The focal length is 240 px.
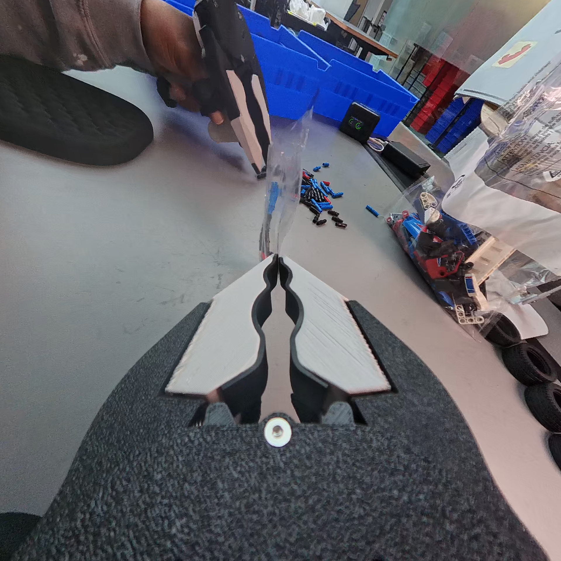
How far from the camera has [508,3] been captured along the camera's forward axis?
3014 millimetres

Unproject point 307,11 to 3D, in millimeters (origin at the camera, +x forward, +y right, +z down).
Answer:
(1936, 225, -2210)

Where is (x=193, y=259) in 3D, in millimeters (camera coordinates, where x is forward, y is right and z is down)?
(206, -76, -18)

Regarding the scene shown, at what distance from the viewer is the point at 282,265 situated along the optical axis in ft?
0.405

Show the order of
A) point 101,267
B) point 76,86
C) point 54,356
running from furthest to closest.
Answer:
1. point 76,86
2. point 101,267
3. point 54,356

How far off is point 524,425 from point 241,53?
47.2cm

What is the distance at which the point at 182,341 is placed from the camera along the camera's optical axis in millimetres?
78

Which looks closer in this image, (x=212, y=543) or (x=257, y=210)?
(x=212, y=543)

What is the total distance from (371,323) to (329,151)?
0.471 metres

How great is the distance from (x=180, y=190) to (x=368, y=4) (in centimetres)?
728.0

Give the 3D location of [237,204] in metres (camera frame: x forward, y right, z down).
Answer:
(0.273, -0.049, -0.089)

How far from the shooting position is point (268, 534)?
0.039m

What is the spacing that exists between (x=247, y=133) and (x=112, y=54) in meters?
0.167

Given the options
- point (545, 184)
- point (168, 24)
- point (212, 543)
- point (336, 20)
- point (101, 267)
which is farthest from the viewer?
point (336, 20)

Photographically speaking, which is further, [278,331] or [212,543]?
[278,331]

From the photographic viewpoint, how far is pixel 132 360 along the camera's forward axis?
0.483 feet

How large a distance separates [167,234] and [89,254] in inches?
2.30

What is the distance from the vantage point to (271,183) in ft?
0.472

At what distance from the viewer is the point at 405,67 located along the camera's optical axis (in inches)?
165.63

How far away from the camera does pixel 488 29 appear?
10.419 ft

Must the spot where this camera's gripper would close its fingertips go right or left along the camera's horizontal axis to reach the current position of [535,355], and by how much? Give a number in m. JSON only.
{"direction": "right", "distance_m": 0.290}

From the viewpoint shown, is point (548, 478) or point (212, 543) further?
point (548, 478)

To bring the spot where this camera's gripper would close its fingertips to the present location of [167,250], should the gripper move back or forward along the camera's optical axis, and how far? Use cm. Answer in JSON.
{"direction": "forward", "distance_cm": 5.0}

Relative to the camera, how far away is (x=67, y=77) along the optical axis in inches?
10.47

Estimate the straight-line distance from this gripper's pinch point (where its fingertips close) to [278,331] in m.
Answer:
0.070

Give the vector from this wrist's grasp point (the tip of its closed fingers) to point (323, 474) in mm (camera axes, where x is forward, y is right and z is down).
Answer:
(-107, 8, 52)

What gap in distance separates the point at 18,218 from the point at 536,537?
1.448 feet
